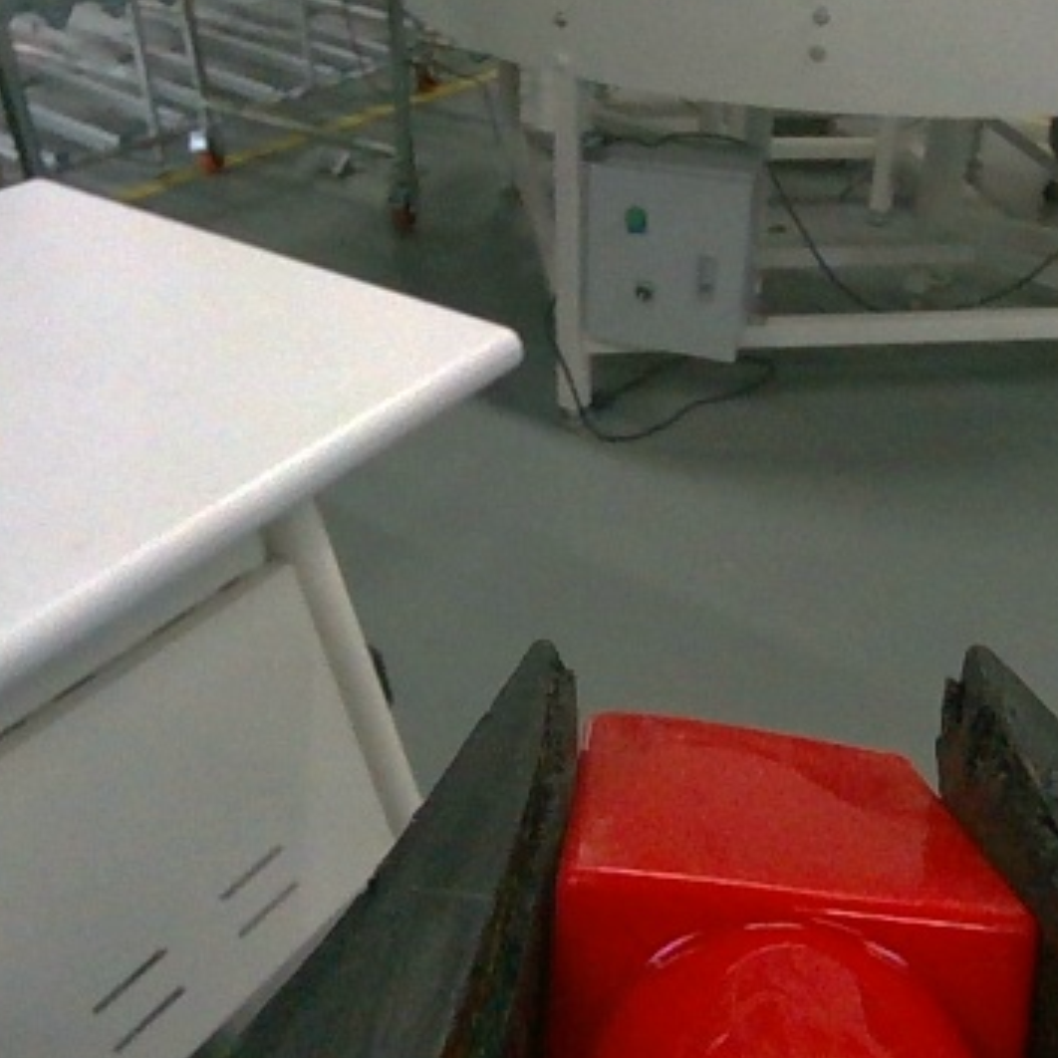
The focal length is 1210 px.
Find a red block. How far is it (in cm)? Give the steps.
Pixel: (781, 927)
Edge pixels: (558, 907), (1035, 933)
Size in the image = sqrt((1035 - 558)^2 + (933 - 907)^2) = 478 px
Actual size: about 3.1 cm
Distance = focal length * actual size / size in the image = 1210 * 3.1 / 478 = 7.8 cm
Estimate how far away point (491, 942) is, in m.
0.066
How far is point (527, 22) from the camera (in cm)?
175.7
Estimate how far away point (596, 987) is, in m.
0.076
